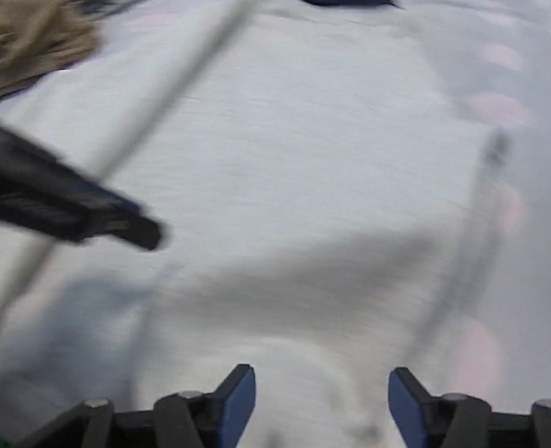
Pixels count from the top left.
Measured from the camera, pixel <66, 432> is 0.076 m away.
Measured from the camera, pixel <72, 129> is 0.395 m away.
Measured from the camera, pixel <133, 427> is 0.083 m away.
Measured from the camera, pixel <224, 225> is 0.322 m away.
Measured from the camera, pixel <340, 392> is 0.251 m away.
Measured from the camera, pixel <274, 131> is 0.395 m away.
